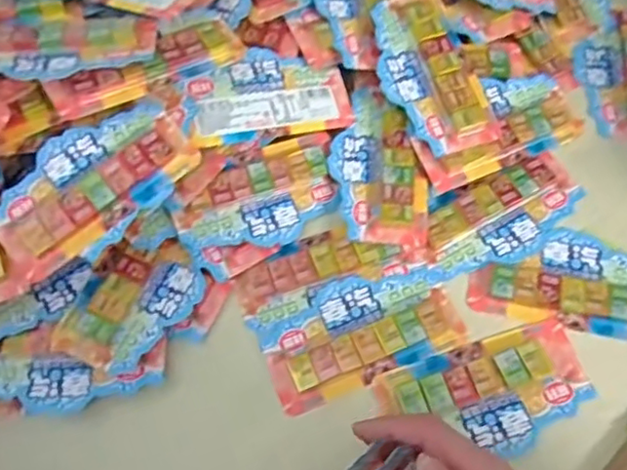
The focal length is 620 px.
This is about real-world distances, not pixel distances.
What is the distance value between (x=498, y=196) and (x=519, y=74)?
120 mm

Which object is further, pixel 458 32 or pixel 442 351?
pixel 458 32

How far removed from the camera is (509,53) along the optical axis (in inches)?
21.38

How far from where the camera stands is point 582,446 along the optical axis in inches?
16.64

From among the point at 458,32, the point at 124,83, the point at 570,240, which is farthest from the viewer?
the point at 458,32

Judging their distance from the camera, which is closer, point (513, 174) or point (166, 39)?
point (166, 39)

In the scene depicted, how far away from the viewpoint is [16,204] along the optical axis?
0.425 metres

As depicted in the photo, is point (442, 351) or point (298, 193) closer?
point (442, 351)

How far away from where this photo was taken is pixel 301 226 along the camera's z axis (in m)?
0.494

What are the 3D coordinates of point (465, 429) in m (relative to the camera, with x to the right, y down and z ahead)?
(0.106, 0.135, 0.431)

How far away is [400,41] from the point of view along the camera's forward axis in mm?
519

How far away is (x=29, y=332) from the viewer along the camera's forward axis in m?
0.437

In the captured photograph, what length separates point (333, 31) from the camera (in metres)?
0.524

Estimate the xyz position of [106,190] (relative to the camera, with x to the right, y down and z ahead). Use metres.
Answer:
(-0.143, -0.031, 0.423)

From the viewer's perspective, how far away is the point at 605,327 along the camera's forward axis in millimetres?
459

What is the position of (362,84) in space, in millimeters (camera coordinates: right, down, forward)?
(42, -130, 535)

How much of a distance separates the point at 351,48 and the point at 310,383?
0.912ft

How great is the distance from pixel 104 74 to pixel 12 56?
0.214ft

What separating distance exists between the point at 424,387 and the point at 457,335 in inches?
1.93

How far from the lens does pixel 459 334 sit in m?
0.461

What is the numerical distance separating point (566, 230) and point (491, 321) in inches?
3.83

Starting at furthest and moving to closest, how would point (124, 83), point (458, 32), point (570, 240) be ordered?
point (458, 32), point (570, 240), point (124, 83)

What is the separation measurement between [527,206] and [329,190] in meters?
0.159
